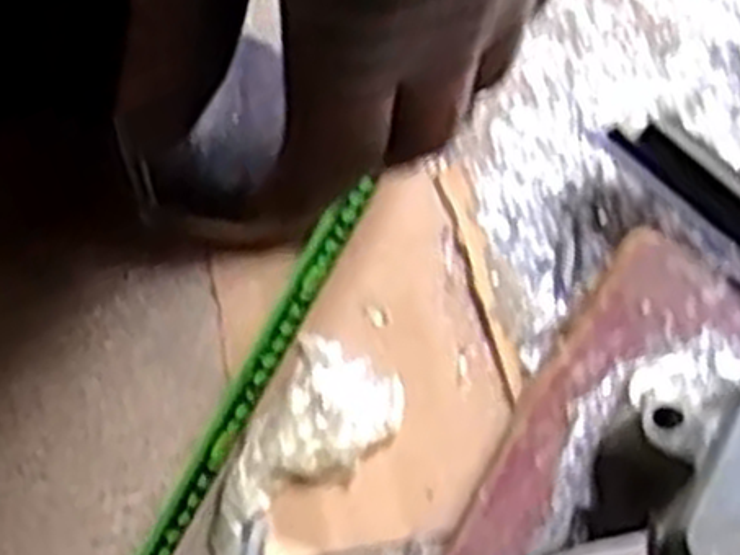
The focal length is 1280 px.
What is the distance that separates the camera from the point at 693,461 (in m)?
0.595

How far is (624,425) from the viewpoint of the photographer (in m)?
0.652

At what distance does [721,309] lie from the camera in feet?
2.268

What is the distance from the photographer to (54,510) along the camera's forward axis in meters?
0.657

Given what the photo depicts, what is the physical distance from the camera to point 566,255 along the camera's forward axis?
73.0cm

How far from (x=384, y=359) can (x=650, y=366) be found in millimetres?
139

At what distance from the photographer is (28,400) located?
26.70 inches

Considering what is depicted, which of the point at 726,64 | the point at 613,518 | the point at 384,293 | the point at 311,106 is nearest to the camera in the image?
the point at 311,106

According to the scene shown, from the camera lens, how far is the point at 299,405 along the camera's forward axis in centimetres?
67.7

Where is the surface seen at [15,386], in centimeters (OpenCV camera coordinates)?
(-19.2, 5.9, 68.2)

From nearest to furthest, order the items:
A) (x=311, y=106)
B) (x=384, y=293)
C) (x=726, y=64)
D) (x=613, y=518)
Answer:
(x=311, y=106)
(x=613, y=518)
(x=384, y=293)
(x=726, y=64)

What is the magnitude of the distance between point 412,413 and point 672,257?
0.164 meters

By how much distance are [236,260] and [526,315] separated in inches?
6.39

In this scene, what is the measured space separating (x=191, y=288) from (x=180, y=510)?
0.137 m

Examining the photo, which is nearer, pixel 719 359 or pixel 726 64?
pixel 719 359

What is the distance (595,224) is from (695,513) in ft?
0.701

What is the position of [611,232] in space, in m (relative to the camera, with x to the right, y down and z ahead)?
(0.136, -0.025, 0.735)

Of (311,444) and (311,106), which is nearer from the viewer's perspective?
(311,106)

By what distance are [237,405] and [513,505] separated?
5.91 inches

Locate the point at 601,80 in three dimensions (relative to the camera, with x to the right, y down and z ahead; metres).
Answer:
(0.135, -0.115, 0.771)

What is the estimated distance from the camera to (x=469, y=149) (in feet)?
2.449

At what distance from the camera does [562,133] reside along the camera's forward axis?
756 millimetres

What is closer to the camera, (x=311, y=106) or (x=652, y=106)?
(x=311, y=106)
